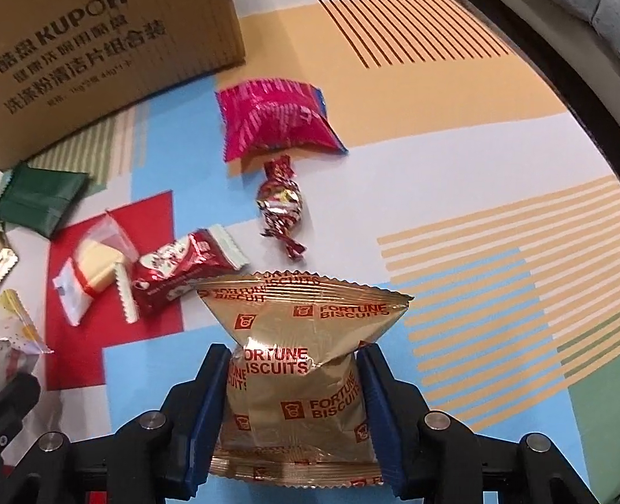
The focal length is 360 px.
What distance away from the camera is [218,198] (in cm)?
19.1

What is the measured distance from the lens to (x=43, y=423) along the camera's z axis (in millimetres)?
143

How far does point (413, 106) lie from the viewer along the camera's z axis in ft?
0.688

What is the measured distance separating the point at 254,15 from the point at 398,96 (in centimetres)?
17.1

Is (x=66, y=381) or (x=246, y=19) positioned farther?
(x=246, y=19)

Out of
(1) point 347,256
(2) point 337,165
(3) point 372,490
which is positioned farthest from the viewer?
(2) point 337,165

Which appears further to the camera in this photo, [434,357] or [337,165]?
[337,165]

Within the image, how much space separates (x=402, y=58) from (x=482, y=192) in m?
0.125

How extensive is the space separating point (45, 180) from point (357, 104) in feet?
0.739

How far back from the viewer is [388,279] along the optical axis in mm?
165

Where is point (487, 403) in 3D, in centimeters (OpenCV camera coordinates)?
(8.0, 6.7, 13.6)

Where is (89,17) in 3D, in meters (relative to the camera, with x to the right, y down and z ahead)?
(-0.135, -0.148, 0.154)

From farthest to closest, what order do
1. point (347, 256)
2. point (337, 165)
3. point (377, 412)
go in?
point (337, 165) → point (347, 256) → point (377, 412)

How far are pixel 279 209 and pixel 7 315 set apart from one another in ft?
0.470

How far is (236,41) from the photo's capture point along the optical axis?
0.219m

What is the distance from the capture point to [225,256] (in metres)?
0.162

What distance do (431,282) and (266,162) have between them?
4.01 inches

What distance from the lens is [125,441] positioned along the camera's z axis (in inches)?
2.40

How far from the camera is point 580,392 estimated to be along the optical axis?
130mm

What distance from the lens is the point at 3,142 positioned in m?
0.195

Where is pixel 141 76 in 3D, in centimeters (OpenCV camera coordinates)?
(-11.8, -12.6, 21.2)

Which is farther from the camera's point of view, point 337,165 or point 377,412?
point 337,165

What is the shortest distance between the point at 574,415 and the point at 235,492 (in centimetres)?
16.6
